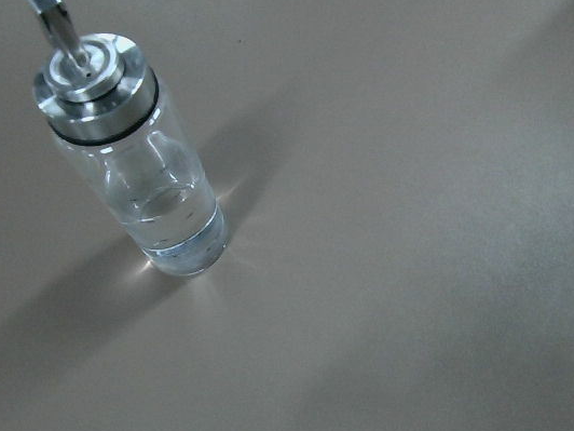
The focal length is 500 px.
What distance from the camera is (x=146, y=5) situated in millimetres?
477

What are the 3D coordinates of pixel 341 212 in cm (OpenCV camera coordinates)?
(4.0, -0.2, 36.2)

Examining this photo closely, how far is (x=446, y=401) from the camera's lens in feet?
0.983

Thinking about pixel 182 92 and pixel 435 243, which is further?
pixel 182 92

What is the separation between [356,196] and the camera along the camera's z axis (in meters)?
0.367

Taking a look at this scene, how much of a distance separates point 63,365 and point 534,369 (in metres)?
0.302

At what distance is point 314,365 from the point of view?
31.5 cm

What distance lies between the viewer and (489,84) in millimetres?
402

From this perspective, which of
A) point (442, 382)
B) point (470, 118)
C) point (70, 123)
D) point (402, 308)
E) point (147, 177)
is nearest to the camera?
point (70, 123)

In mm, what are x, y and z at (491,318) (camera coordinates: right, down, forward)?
(131, 66, 320)

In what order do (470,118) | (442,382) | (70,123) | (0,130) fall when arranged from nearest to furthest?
(70,123), (442,382), (470,118), (0,130)

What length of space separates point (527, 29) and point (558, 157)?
0.416 feet

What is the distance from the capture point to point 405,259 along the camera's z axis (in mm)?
342

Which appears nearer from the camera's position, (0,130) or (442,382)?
(442,382)

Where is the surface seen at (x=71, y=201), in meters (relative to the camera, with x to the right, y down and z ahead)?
(-0.167, -0.011, 0.386)

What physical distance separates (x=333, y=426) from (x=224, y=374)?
75mm

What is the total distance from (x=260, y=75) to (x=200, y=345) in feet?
0.754

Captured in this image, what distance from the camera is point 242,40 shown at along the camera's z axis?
1.463 feet

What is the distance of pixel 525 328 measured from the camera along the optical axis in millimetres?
315

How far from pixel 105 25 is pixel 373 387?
1.300 feet

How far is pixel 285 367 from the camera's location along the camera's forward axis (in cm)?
31.6

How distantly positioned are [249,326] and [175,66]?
0.796ft

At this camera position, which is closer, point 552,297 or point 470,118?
point 552,297
